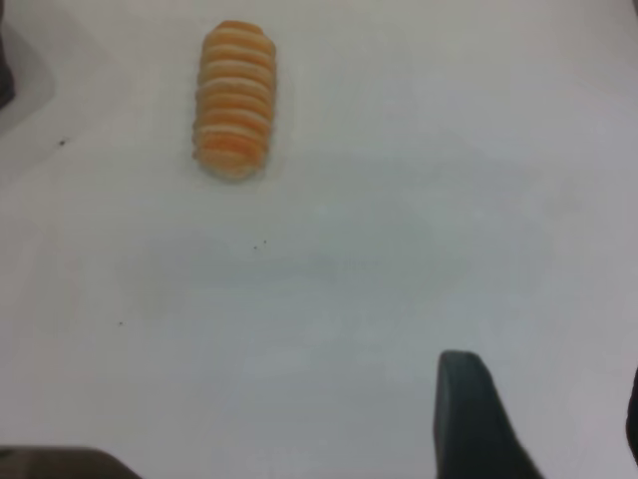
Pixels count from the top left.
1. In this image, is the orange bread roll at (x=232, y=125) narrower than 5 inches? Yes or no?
Yes
